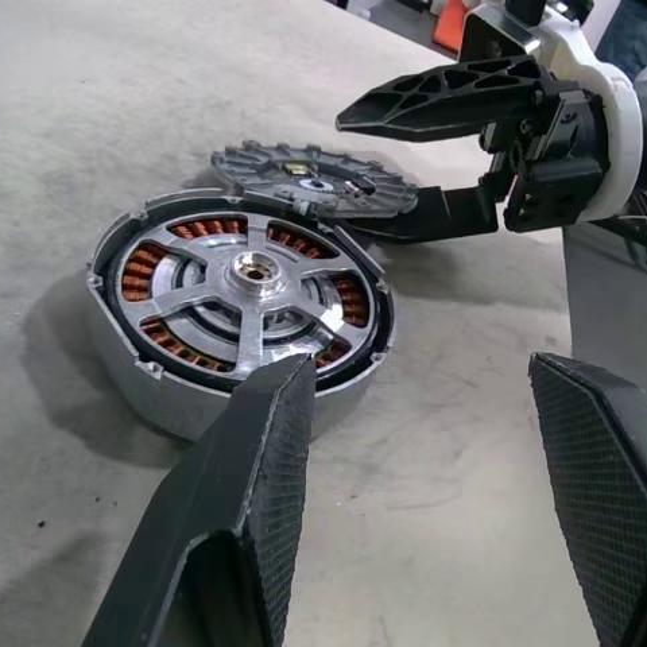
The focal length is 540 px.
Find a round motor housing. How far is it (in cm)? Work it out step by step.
Position in the image: (216, 283)
Opposite edges: (91, 319), (391, 303)
Size in the image = sqrt((391 - 91)**2 + (319 - 303)**2) = 300 px
Real size ~ 8.6 cm
Distance from the camera = focal length * real size / size in the image = 540 * 8.6 / 300 = 15.5 cm
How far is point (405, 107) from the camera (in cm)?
18.4
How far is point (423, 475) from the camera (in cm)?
16.1
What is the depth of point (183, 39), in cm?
32.5
